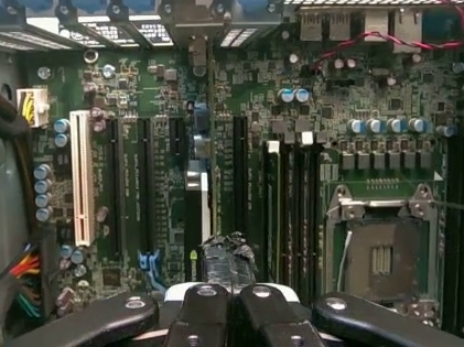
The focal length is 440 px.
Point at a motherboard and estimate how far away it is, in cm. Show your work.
Position in the image: (298, 142)
Edge pixels: (34, 162), (449, 168)
Apparent size = √((449 - 34)² + (168 - 162)²) = 415 px
Physical size ≈ 27.6 cm
Distance from the camera = focal length · physical size / apparent size = 440 · 27.6 / 415 = 29.3 cm
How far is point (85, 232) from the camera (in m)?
0.275
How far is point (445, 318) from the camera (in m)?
0.295
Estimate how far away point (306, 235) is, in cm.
28.9
